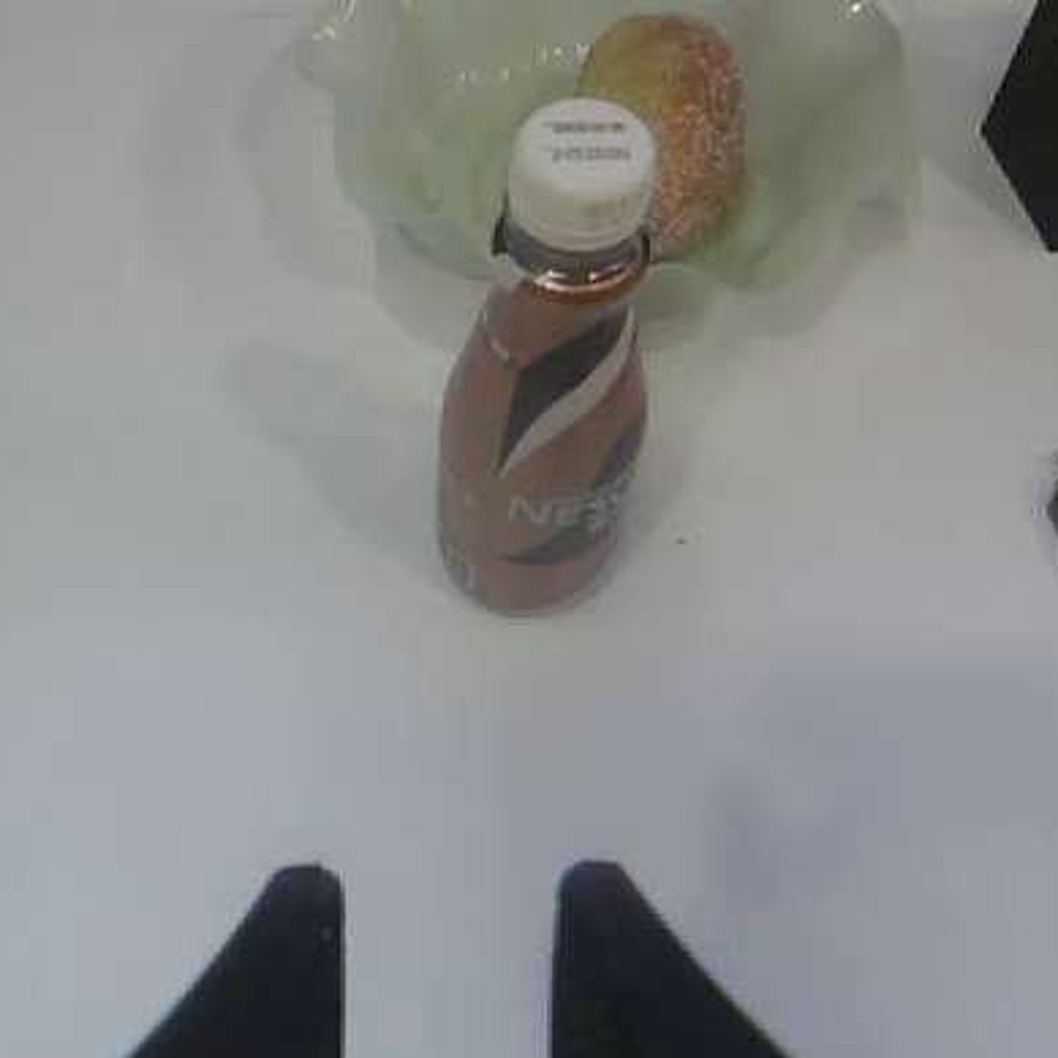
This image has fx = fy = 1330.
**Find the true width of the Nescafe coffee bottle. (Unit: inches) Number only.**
1.8

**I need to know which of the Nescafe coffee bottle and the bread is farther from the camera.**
bread

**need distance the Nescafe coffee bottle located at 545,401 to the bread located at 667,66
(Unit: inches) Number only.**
7.6

